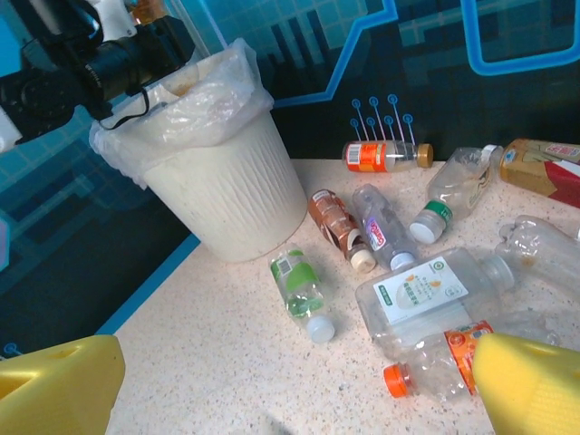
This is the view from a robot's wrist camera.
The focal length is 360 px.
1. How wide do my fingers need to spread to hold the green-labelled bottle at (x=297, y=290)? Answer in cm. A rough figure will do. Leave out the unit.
5
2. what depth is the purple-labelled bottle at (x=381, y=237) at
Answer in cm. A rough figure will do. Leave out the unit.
47
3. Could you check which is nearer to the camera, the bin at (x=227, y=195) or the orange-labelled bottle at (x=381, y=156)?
bin
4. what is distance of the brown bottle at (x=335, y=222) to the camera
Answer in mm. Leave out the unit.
537
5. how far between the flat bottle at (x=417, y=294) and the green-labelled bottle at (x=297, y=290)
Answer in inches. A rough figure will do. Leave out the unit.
6
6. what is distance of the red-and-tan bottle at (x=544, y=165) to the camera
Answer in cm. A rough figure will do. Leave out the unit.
43
